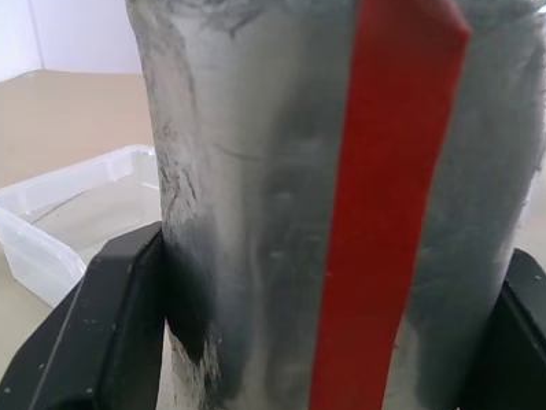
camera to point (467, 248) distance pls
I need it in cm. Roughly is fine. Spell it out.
six centimetres
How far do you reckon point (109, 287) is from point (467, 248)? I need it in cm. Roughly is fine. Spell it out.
five centimetres
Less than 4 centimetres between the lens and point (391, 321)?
nope
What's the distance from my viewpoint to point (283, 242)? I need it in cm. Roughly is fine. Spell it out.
six centimetres
